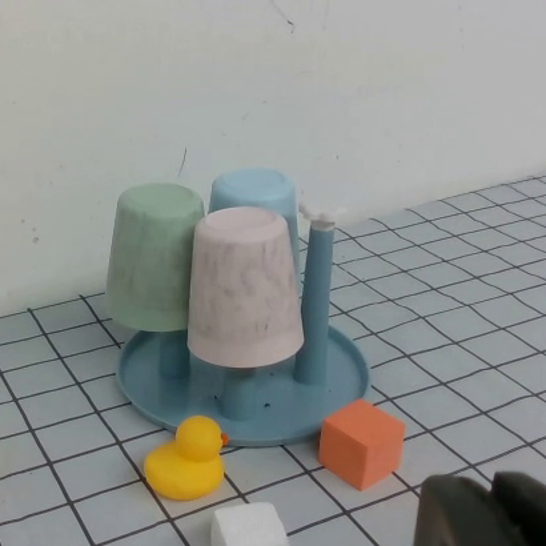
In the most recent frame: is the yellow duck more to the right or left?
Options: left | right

left

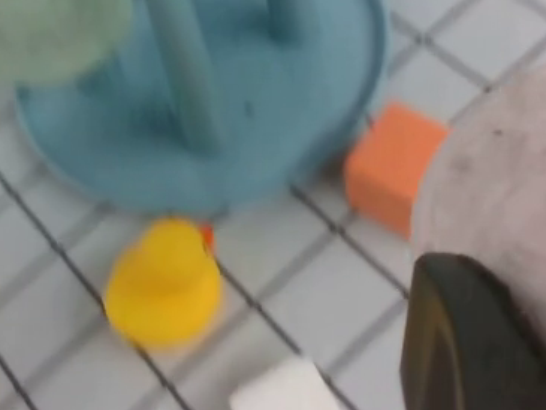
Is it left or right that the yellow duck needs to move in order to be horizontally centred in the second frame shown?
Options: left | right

right

